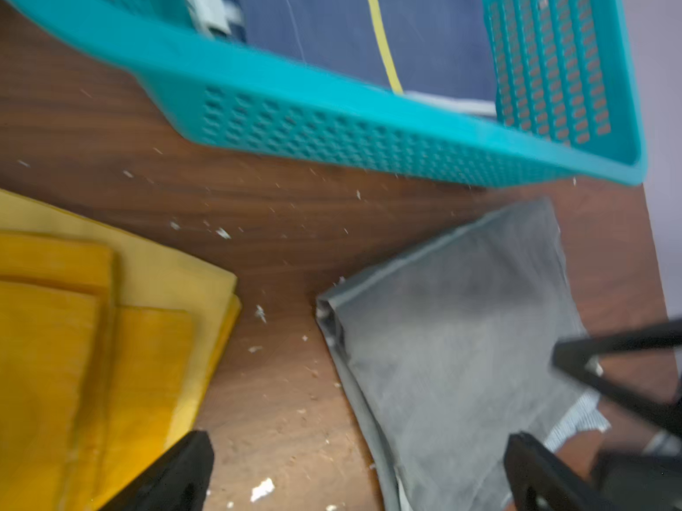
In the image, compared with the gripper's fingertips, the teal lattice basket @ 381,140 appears higher.
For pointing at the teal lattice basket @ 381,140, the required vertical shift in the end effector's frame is up.
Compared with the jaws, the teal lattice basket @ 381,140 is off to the right.
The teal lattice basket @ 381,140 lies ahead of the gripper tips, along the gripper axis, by 0.101 meters.
